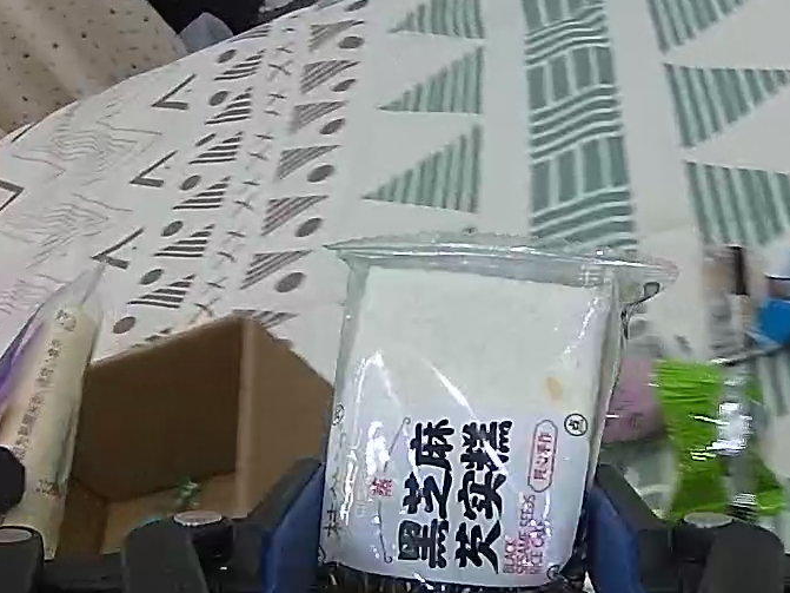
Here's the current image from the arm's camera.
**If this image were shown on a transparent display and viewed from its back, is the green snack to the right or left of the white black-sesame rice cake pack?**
left

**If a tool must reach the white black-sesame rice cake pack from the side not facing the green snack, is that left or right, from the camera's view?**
left

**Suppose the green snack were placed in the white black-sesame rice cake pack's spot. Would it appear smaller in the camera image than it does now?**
no

